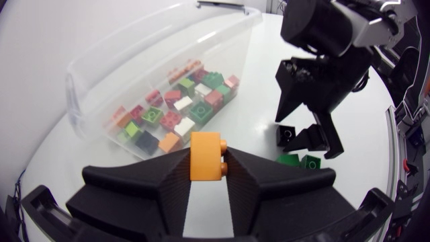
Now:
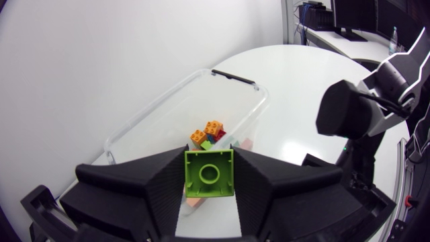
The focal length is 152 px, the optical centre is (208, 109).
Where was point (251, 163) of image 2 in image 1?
on the gripper
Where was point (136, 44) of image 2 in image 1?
out of view
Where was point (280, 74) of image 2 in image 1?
[263, 33]
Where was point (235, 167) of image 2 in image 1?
on the gripper
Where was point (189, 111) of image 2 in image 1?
[168, 44]
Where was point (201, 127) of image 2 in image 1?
[179, 67]
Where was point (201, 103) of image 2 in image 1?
[181, 37]
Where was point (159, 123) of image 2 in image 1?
[133, 51]
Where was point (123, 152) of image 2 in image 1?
[87, 83]
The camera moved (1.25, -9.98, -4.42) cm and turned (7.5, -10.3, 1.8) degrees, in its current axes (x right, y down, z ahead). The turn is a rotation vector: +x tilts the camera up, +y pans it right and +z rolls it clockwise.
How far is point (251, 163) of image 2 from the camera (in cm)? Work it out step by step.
Match in image 1: it moves with the camera, so can't triangulate
Estimated depth ≈ 6.4 cm
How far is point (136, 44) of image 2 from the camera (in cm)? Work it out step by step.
Match in image 1: out of view, so can't triangulate
Estimated depth ≈ 45.0 cm
